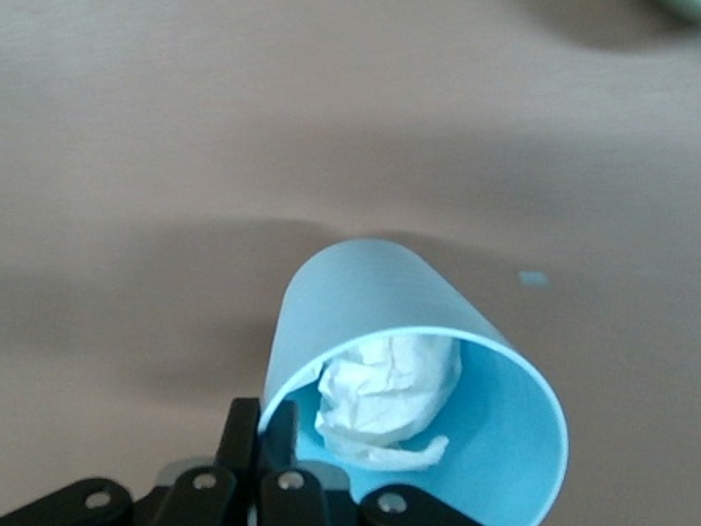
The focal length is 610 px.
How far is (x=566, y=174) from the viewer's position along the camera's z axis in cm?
24.8

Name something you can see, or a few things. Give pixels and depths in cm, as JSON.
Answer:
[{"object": "grey-blue cup", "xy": [407, 307], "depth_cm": 15.4}]

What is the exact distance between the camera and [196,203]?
0.233 m

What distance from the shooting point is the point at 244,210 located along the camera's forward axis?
0.236 metres

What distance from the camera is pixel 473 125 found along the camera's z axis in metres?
0.238

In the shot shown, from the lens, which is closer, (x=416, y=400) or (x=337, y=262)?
(x=416, y=400)

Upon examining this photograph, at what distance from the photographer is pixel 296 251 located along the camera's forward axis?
24.3 cm

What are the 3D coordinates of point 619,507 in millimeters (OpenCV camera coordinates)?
(123, 112, 296)

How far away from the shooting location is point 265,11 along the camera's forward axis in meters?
0.216

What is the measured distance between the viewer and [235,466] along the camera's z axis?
12.9cm

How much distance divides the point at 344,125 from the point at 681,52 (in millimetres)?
133

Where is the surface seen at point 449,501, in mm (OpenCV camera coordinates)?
(27, 66, 175)

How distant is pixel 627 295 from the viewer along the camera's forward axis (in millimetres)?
266

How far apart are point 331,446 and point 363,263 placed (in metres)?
0.059

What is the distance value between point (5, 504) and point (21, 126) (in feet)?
0.537

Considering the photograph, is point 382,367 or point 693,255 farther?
point 693,255

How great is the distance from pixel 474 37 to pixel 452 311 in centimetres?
12.2

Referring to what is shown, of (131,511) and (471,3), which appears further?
(471,3)
